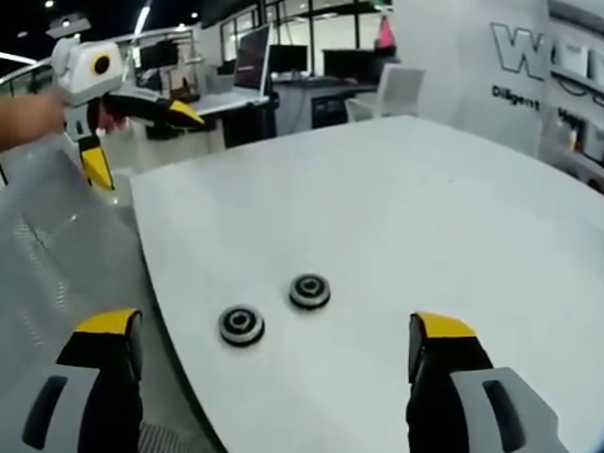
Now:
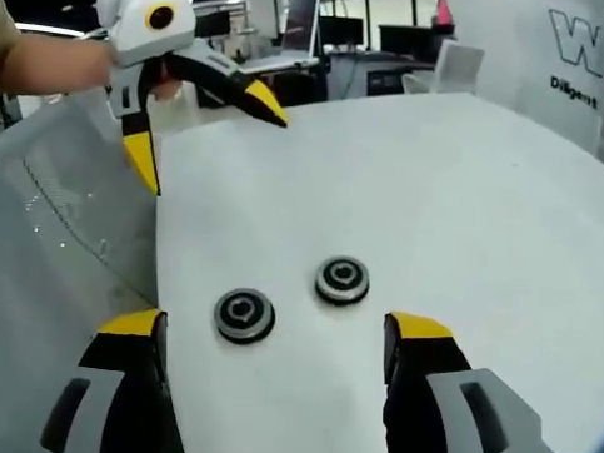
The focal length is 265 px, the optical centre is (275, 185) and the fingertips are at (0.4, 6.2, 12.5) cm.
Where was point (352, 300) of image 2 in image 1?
[319, 305]
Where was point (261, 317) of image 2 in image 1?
[255, 325]
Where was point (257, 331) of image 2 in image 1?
[253, 336]
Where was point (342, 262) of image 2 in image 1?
[308, 278]
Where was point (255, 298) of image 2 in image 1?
[248, 311]
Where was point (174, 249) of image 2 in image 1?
[163, 276]
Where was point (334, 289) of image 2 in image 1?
[305, 298]
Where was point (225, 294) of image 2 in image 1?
[225, 310]
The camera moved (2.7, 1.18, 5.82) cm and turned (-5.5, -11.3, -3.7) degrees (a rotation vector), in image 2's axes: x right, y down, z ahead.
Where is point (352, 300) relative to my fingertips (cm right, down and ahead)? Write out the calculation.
Same point in image 1: (319, 305)
Lens distortion: too large to triangulate
Depth ≈ 17.9 cm
Right of the camera ≈ 5.7 cm
Down from the camera ≈ 8.6 cm
Offset = (right, down, depth) - fingertips = (5.7, 8.6, 17.9) - (0.4, 6.2, 12.5) = (5.3, 2.4, 5.4) cm
Between the fingers? no
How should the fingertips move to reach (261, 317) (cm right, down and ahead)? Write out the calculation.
Same point in image 1: (255, 325)
Lens distortion: too large to triangulate
Depth ≈ 16.7 cm
Right of the camera ≈ -0.9 cm
Down from the camera ≈ 9.1 cm
Offset = (right, down, depth) - fingertips = (-0.9, 9.1, 16.7) - (0.4, 6.2, 12.5) = (-1.3, 2.9, 4.2) cm
Between the fingers? no
